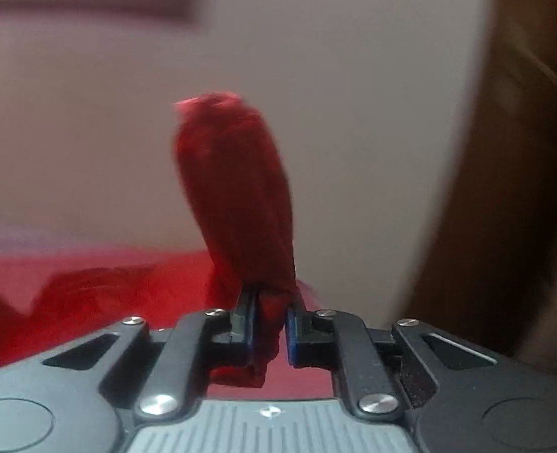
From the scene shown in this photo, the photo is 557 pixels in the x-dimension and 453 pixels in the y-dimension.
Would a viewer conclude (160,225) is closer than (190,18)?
No

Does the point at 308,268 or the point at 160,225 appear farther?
the point at 308,268

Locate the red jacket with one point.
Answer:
(239,192)

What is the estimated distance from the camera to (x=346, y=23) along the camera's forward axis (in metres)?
0.466

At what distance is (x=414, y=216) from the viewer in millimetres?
645

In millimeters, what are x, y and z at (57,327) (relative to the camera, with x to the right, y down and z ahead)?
(-217, 102, 320)

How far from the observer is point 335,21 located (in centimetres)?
46.2

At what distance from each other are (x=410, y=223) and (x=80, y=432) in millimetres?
659

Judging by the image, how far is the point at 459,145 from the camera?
60.6cm

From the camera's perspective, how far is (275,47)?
461mm

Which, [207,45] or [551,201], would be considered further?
[551,201]

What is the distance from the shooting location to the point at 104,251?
0.463 m

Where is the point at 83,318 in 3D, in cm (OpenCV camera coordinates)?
(-19.8, 9.6, 34.5)

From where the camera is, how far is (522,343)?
0.949 m

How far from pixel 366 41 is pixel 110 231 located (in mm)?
456

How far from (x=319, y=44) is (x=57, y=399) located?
20.11 inches

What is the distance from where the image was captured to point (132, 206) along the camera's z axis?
0.504 metres

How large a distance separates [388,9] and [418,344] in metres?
0.532
